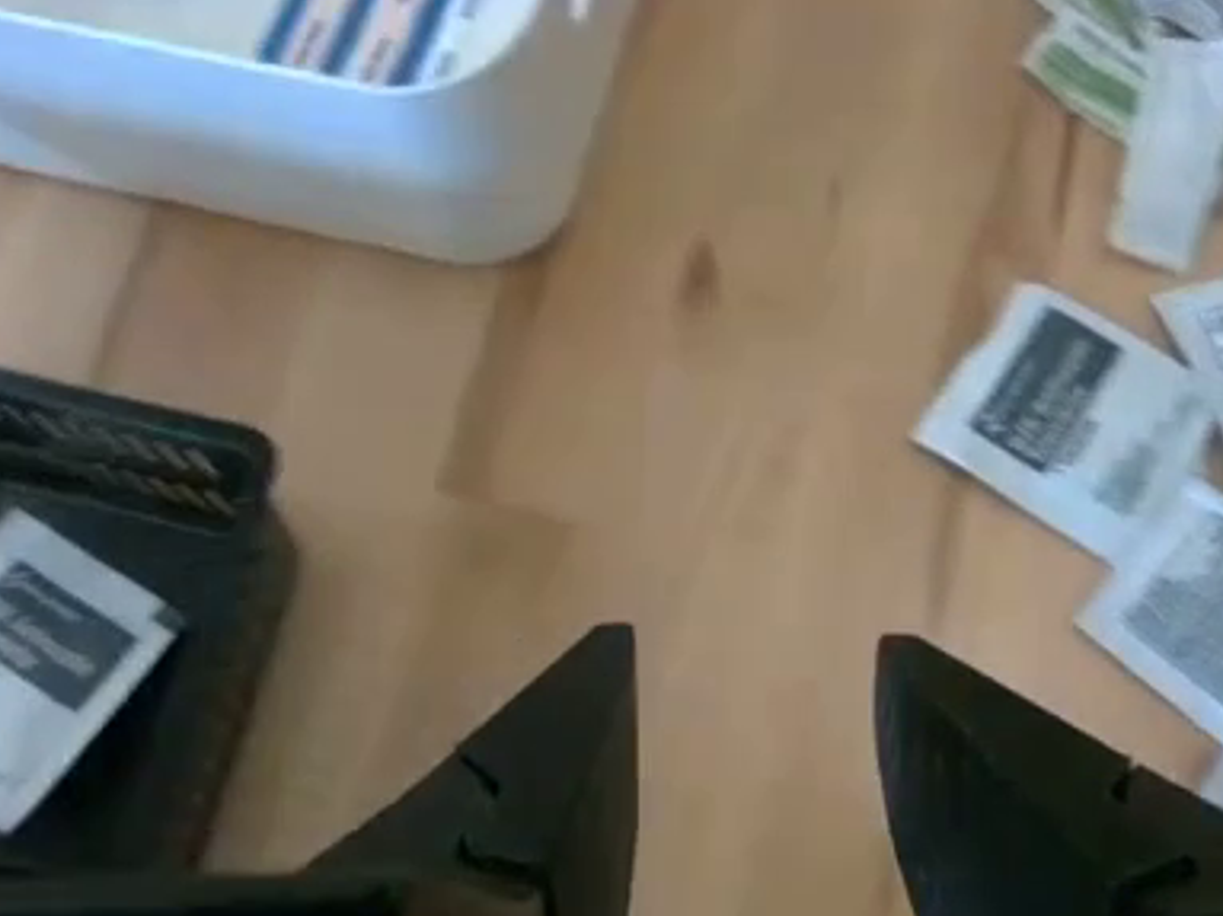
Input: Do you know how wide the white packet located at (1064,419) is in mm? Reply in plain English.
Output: I'd put it at 55 millimeters.
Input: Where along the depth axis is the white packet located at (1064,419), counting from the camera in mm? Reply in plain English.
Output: Maybe 238 millimeters.
